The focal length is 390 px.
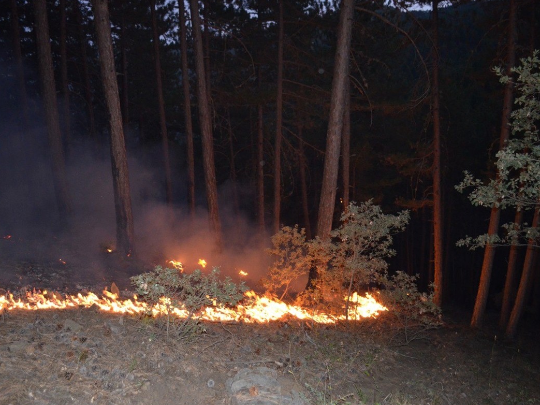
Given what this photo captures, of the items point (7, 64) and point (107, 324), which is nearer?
point (107, 324)

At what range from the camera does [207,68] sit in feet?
57.5

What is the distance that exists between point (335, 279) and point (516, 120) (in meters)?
4.68

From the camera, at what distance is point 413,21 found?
1089 cm

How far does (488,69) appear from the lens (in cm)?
1386

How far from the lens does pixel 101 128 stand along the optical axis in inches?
1163

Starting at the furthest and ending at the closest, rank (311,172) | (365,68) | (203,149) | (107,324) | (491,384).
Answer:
(311,172)
(365,68)
(203,149)
(491,384)
(107,324)

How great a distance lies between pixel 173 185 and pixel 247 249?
15.2 m

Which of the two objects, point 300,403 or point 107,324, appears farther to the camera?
point 107,324

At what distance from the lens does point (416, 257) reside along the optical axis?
34.9 meters

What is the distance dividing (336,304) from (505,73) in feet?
30.1

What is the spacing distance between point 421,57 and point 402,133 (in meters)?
12.8

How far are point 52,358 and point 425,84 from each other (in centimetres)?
1396

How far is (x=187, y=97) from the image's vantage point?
17.1 metres

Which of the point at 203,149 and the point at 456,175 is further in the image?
the point at 456,175

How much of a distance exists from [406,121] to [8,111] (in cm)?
2581

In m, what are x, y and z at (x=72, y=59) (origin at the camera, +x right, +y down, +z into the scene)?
(-11.17, -8.07, 21.79)

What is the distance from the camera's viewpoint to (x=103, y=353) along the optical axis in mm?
4990

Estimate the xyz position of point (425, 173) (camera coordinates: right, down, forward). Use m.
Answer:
(6.36, -1.20, 16.07)

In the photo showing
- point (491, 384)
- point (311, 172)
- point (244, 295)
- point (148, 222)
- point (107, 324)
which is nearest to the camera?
point (107, 324)

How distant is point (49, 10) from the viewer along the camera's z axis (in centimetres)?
1999

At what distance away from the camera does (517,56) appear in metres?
13.5

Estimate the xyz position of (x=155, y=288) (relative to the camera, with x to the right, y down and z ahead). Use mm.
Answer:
(-1634, 1223, 5517)
